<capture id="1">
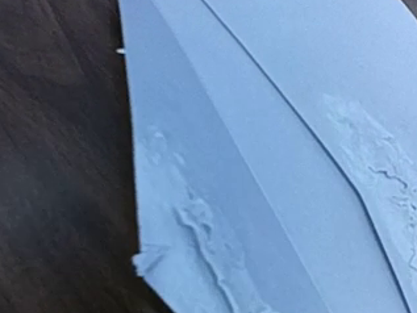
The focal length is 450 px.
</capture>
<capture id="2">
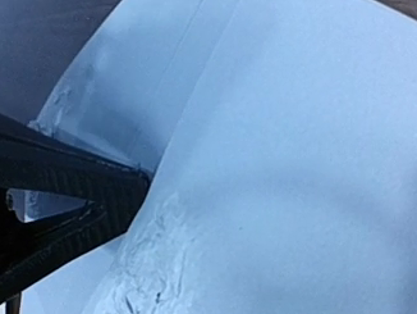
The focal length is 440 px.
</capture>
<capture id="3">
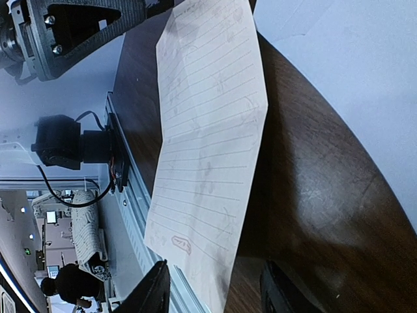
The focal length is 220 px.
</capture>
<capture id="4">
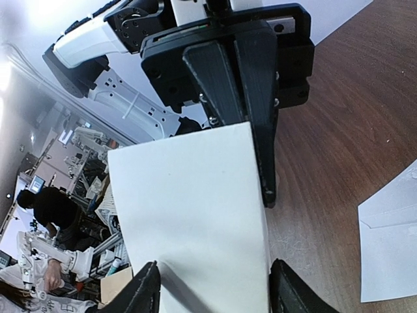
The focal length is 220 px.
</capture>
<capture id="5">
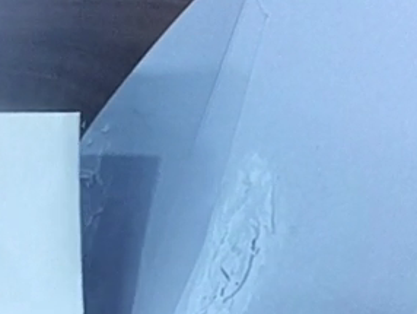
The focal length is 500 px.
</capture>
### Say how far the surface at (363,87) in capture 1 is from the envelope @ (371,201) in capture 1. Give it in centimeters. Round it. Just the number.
5

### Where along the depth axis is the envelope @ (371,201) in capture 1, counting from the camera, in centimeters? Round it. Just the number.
14

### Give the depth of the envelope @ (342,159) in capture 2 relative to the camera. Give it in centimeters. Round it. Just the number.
10

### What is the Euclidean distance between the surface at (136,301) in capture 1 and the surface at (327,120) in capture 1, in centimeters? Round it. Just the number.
9

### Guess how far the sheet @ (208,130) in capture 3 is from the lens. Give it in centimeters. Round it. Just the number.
15

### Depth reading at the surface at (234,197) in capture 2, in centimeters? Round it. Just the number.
12

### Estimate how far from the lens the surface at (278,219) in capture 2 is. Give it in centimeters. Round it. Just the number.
11

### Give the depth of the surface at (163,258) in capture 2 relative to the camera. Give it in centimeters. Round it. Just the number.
14

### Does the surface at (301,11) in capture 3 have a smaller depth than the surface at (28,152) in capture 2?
Yes.

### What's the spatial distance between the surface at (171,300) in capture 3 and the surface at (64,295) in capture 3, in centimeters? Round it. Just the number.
238

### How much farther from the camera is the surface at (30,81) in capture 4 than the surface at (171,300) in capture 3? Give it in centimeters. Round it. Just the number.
32

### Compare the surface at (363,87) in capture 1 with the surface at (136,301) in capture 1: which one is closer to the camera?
surface at (136,301) in capture 1

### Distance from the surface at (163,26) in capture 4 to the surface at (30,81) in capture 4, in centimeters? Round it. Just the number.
67

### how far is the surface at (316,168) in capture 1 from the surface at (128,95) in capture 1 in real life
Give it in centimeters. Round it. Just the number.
7

